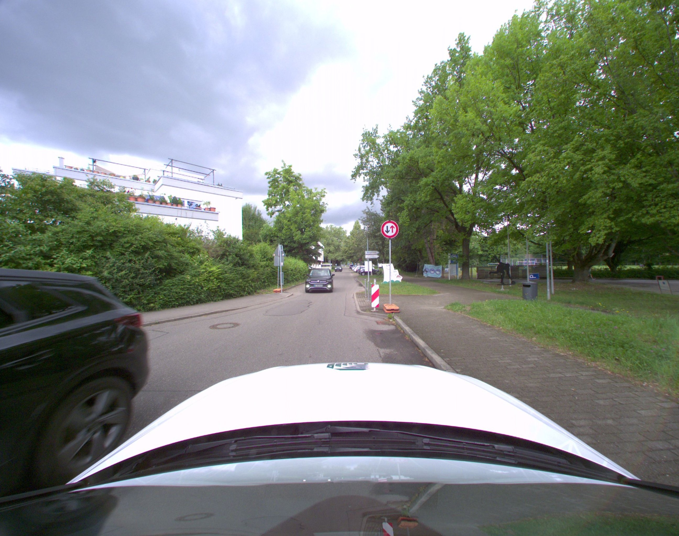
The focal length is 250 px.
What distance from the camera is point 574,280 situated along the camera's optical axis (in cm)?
1907

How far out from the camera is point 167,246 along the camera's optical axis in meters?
9.51

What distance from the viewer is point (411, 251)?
46.3 m

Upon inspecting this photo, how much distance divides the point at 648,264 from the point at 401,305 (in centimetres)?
3620

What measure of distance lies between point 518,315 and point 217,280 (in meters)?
11.4

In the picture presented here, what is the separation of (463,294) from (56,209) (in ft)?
58.9

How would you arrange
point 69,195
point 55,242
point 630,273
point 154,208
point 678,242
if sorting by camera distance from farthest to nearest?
1. point 630,273
2. point 154,208
3. point 678,242
4. point 69,195
5. point 55,242

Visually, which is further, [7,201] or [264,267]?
[264,267]

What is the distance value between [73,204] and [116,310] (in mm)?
8895

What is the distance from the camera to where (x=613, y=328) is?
4.20m

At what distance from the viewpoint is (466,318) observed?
260 inches

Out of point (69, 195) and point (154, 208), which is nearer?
point (69, 195)

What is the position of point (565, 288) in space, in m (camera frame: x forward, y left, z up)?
(16.87, -14.69, -1.41)

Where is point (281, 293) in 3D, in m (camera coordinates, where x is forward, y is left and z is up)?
(14.79, 3.64, -1.56)

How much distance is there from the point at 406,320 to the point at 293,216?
29910 millimetres

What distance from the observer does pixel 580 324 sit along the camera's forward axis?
15.2 feet

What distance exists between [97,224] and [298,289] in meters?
11.7

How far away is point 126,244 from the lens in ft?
27.3

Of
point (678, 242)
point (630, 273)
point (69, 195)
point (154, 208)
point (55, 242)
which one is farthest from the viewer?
point (630, 273)

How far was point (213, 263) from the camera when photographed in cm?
1203

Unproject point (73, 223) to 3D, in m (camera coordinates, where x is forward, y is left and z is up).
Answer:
(8.15, 8.68, 1.35)

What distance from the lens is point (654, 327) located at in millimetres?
4124

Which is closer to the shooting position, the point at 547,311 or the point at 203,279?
the point at 547,311
